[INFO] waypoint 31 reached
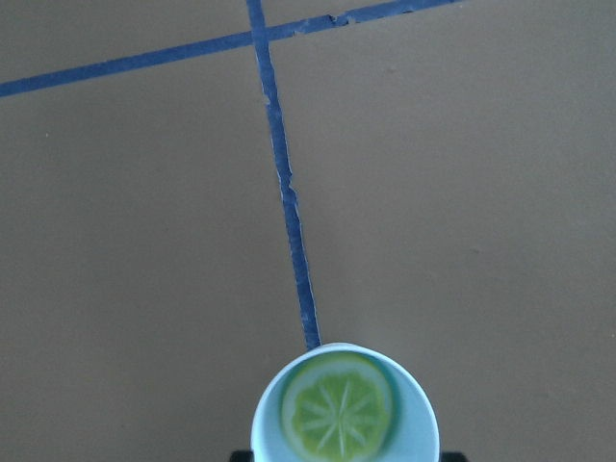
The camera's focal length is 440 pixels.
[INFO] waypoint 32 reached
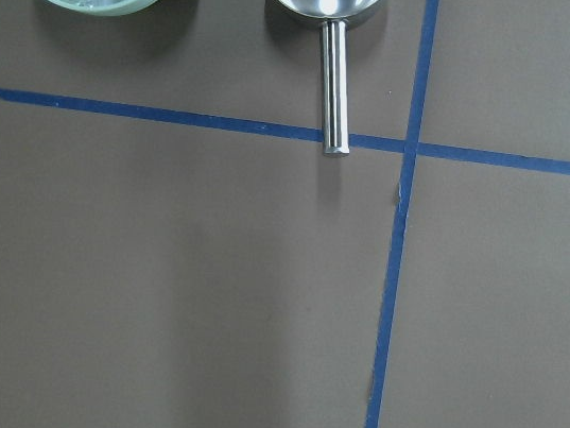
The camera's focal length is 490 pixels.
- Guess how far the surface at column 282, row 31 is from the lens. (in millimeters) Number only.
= 385
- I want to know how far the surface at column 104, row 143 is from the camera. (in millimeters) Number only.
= 401
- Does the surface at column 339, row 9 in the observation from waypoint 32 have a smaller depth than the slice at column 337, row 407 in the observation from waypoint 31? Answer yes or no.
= no
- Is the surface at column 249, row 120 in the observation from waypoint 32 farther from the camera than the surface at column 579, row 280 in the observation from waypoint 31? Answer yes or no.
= yes
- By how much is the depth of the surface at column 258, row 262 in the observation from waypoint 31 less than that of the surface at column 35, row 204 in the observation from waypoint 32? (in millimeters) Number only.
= 130
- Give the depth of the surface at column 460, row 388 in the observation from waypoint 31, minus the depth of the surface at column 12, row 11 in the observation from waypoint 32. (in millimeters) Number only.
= -141
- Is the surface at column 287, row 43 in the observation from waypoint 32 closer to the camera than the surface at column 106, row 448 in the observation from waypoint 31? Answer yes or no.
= no
